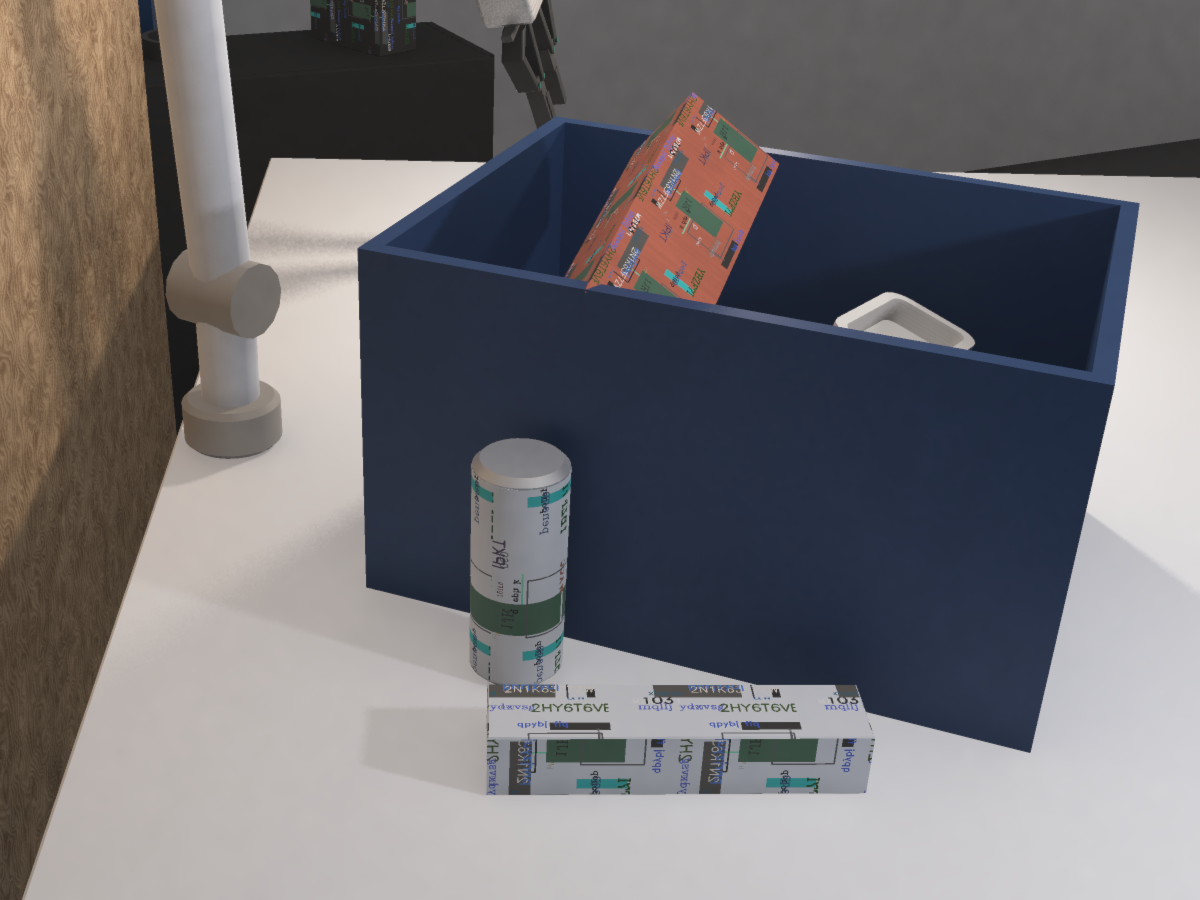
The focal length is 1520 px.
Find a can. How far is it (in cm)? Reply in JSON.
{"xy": [518, 560], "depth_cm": 80.8}
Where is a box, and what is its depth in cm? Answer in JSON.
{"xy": [676, 739], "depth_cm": 76.2}
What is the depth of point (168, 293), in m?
1.033
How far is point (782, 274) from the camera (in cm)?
106.5
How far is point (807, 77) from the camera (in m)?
4.073
